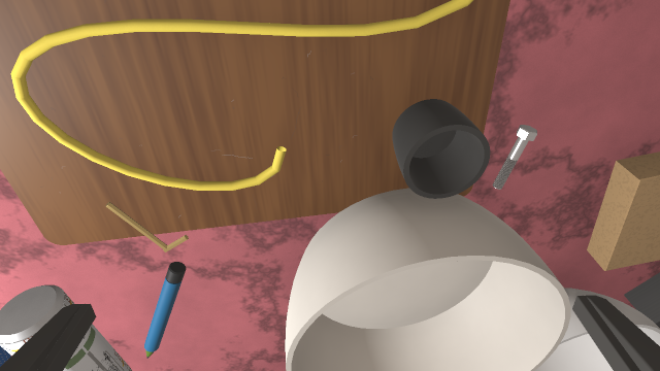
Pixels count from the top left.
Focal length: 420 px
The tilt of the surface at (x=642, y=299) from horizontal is 90 degrees.
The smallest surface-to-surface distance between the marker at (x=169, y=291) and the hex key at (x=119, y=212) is 0.013 metres.
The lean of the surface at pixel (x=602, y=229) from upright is 0 degrees.
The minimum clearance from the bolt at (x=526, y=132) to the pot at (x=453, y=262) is 0.018 metres.
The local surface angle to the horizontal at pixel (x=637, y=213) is 0 degrees.
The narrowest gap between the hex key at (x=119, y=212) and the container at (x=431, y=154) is 0.174 metres.
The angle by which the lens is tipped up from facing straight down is 38 degrees.
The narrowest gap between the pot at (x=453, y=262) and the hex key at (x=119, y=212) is 0.090 metres.
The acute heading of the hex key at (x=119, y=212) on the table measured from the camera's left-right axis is 58 degrees.
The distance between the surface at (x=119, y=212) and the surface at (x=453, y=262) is 0.283 metres.
